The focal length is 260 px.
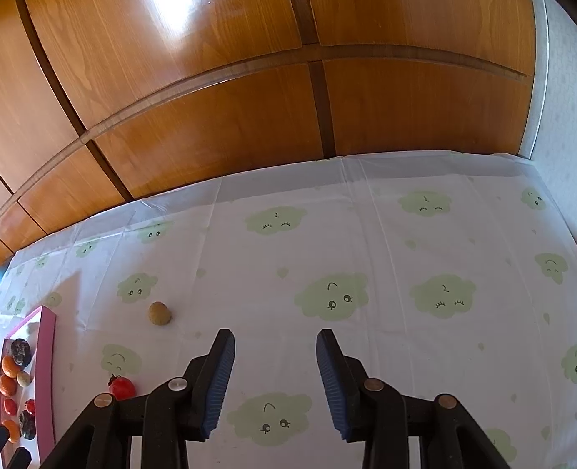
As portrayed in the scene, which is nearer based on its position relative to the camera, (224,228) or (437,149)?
(224,228)

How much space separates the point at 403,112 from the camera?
31.8 centimetres

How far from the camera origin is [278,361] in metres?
0.193

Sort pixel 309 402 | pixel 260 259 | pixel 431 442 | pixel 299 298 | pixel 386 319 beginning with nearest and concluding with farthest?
pixel 431 442, pixel 309 402, pixel 386 319, pixel 299 298, pixel 260 259

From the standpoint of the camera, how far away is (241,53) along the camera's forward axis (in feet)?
0.876

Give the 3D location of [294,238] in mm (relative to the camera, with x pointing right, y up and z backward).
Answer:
(6, -4, -278)

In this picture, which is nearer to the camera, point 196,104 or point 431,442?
point 431,442

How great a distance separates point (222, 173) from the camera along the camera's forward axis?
40.9cm

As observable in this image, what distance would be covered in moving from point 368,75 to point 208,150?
263 mm

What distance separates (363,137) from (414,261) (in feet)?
0.697

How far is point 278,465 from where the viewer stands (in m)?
0.132

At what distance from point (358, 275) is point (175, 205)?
0.289 meters

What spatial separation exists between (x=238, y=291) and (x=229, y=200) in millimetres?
146

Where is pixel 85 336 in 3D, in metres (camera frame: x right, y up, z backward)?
(-0.267, -0.124, -0.237)

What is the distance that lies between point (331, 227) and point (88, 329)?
33.6cm

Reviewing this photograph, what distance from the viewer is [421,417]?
0.193 ft

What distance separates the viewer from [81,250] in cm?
35.9

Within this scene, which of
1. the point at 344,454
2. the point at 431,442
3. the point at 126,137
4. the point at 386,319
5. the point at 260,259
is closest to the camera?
the point at 431,442

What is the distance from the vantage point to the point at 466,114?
0.296 meters

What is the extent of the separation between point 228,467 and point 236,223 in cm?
26.4

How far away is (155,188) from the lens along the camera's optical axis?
1.395ft

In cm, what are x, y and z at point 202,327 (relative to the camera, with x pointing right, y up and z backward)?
(-8.3, -8.9, -22.6)

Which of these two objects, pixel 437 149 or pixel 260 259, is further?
pixel 437 149
